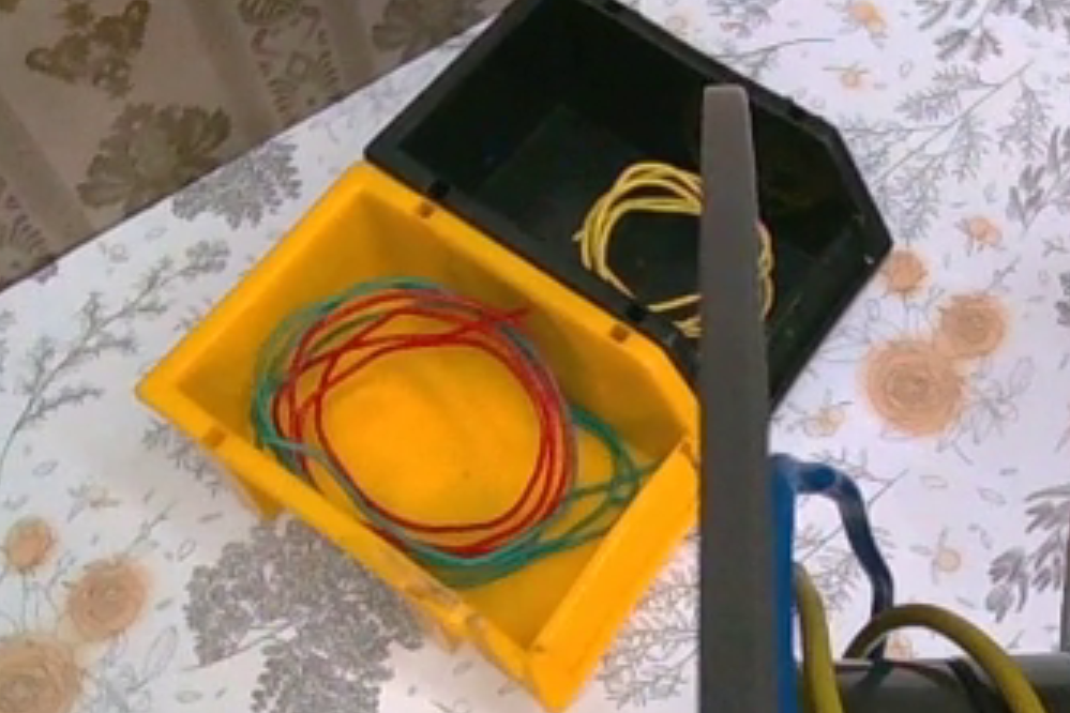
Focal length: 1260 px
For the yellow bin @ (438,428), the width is 0.12 m.
